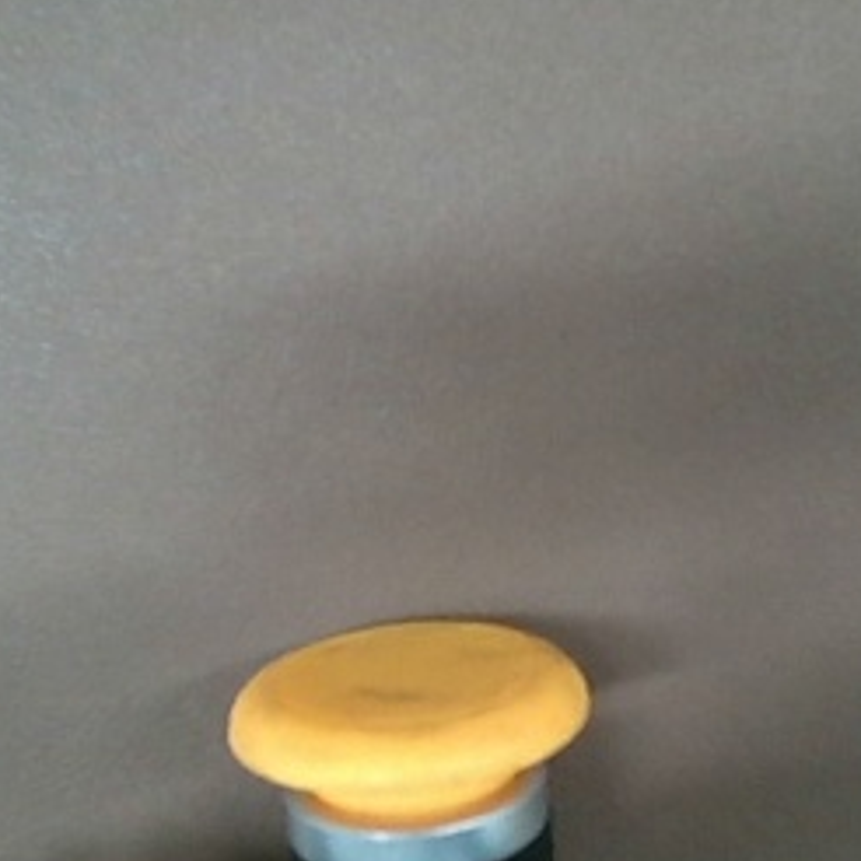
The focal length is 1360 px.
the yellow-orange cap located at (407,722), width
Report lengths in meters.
~0.038m.

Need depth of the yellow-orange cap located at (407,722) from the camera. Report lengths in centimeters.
~14.1cm.

